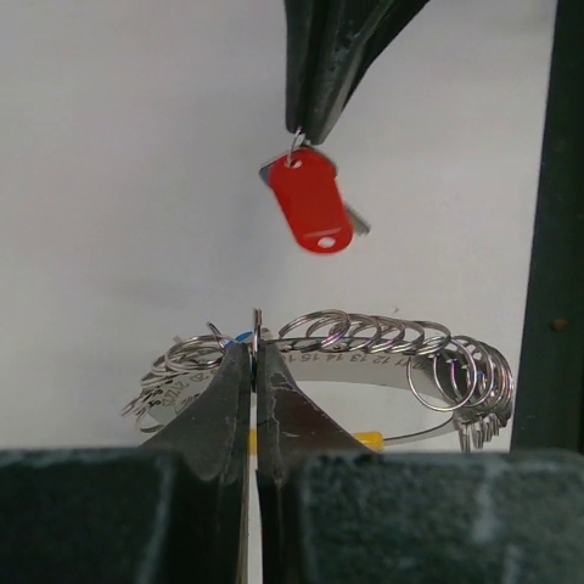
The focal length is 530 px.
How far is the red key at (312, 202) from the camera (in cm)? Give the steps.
Real size ≈ 2.0 cm
Edge pixels: (285, 217), (338, 189)
Size in the image = √((338 - 285)² + (217 - 189)²) = 60 px
Depth = focal length × real size / size in the image = 530 × 2.0 / 60 = 17.7 cm
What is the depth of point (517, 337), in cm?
28.3
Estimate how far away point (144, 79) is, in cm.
46.0
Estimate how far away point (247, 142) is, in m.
0.395
